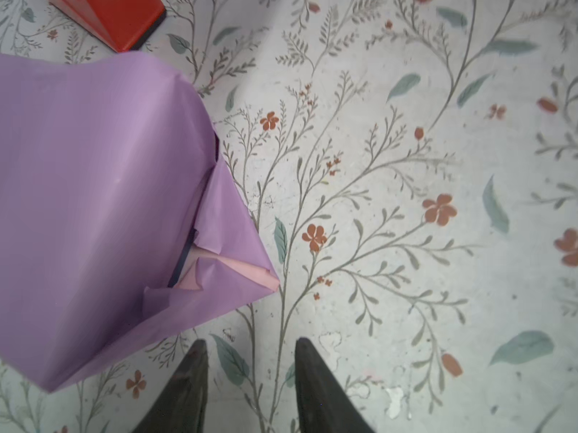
tcp to the red tape dispenser along the approach axis, how far
Measure in centimeters. A rough figure will do.
around 18 cm

Give the two-axis move, ignoring depth, that centers the gripper on the red tape dispenser. Measure in centimeters. A rough figure will do.
left by 11 cm, up by 13 cm

Before grasping the lilac paper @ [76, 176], what lateral and vertical alignment move is needed? Measure in centimeters. A rough figure will do.
left by 7 cm, up by 6 cm

Robot self-check: advance 1 cm in gripper direction; still short of the lilac paper? Answer yes or no.
yes

